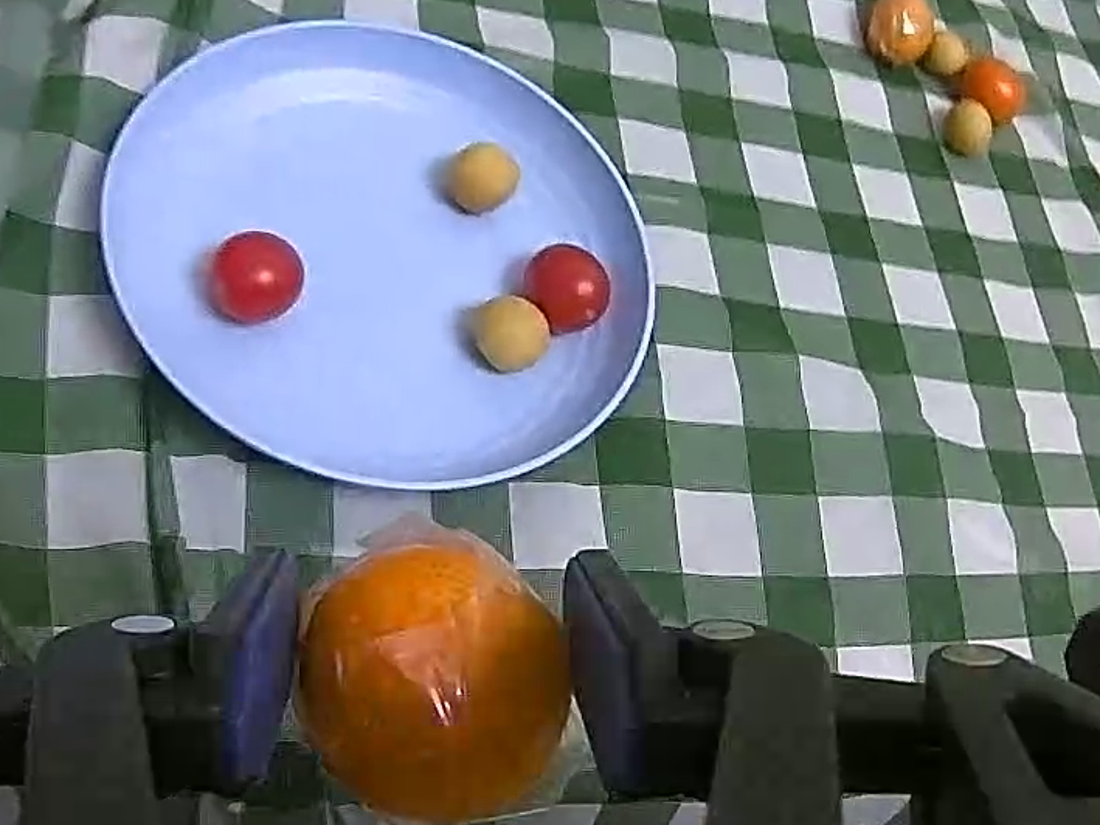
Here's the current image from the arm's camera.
If they were matching objects, which would take up fewer pixels in this wrist-camera shot, the plastic-wrapped orange at pixel (x=432, y=666) or the yellow fruit at pixel (x=483, y=176)?
Options: the plastic-wrapped orange | the yellow fruit
Answer: the yellow fruit
Would a gripper entering from the right border of the photo reach the light blue plate at pixel (x=311, y=132) sooner than one entering from the left border?
Options: no | yes
Answer: no
A gripper starting at the camera moves straight at a fixed speed. Which of the yellow fruit at pixel (x=483, y=176) or the plastic-wrapped orange at pixel (x=432, y=666) takes more time to reach?
Options: the plastic-wrapped orange | the yellow fruit
Answer: the yellow fruit
